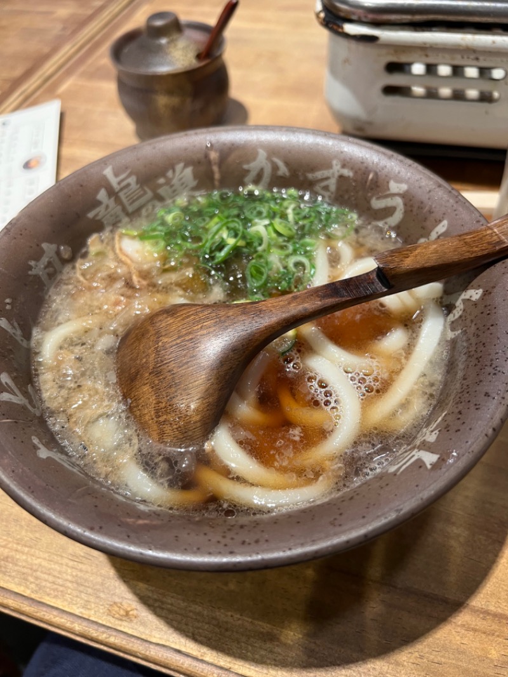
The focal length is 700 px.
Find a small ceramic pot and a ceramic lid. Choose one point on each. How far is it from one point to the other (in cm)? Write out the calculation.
Small ceramic pot: pixel (170, 76), depth ≈ 42.0 cm
Ceramic lid: pixel (161, 45), depth ≈ 43.5 cm
Difference across the image ≈ 2.6 cm
Depth difference = 43.5 − 42.0 = 1.5 cm
Distance = √(difference across the image² + depth difference²) = √(2.6² + 1.5²) = 3.0 cm
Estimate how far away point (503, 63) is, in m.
0.370
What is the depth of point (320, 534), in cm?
24.9
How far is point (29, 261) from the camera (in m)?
0.332
